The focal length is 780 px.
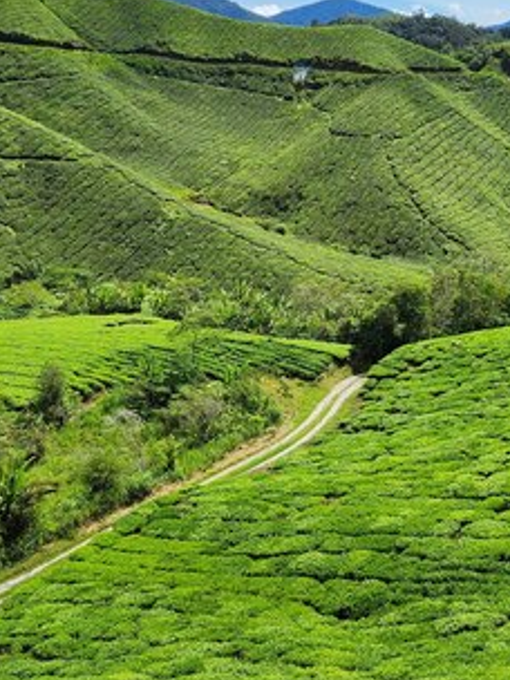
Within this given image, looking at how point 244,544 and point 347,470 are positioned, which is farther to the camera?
point 347,470

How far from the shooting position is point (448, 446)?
48858mm

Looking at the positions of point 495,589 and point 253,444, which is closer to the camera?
point 495,589

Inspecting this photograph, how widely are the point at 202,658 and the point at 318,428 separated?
3879cm

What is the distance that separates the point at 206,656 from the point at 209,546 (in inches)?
494

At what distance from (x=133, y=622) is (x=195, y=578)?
4.34 meters

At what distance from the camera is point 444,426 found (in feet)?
181

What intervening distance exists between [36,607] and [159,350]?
44.3m

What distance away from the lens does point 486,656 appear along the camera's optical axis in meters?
23.5

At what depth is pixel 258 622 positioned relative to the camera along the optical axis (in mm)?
32269

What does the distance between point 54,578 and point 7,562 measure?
318 inches

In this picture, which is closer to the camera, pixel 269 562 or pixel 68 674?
pixel 68 674

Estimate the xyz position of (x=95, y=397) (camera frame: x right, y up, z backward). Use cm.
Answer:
(-1376, -471, -7214)

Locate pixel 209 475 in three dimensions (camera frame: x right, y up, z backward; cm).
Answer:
(-304, -952, -5897)

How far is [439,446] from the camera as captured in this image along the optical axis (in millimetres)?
49776

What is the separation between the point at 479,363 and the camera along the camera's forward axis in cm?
6566

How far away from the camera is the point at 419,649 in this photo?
85.4 feet

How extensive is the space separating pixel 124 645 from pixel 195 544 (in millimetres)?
10148

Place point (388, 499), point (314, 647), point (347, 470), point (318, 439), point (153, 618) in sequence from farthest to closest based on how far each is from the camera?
point (318, 439), point (347, 470), point (388, 499), point (153, 618), point (314, 647)

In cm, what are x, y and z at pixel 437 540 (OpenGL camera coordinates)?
(796, -851, -3441)

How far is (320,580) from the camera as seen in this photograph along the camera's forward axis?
35.1 m

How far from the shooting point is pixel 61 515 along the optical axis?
5349cm

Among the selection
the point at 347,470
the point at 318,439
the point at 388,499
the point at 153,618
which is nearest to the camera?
the point at 153,618
